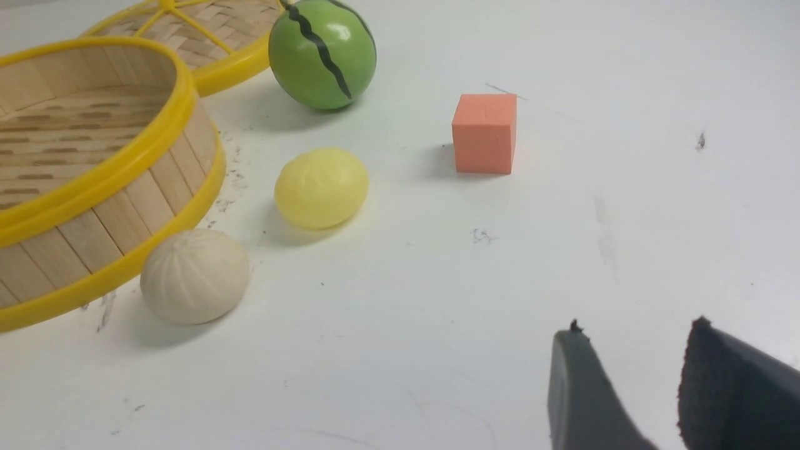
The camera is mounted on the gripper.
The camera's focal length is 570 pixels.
Question: For the green watermelon ball and the orange cube, which is farther from the camera? Answer in a sentence.
Answer: Of the pair the green watermelon ball and the orange cube, the one farther out is the green watermelon ball.

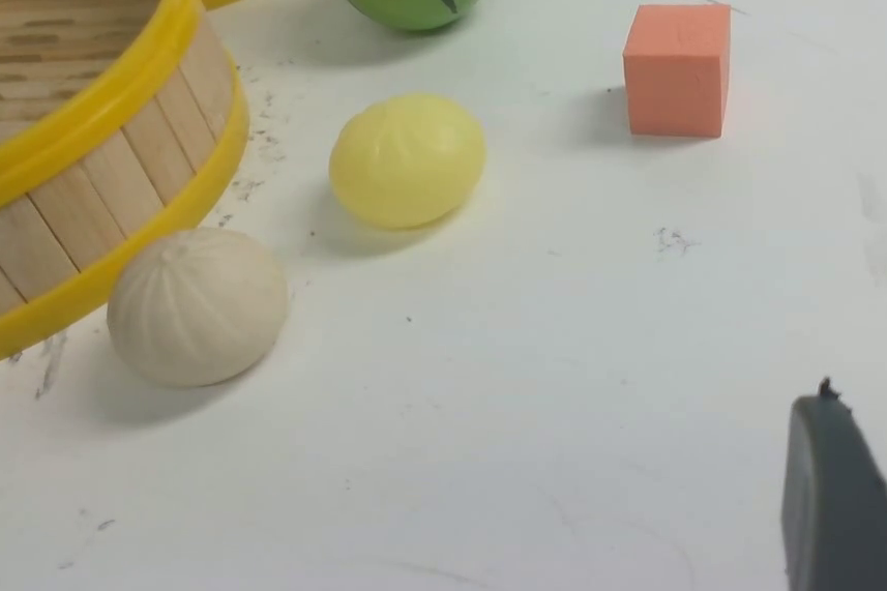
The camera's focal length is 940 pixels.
Question: For the steamer basket located at (88, 7) and the yellow bun, which is farther from the camera? Answer in a sentence.
Answer: Of the pair the steamer basket located at (88, 7) and the yellow bun, the one farther out is the steamer basket.

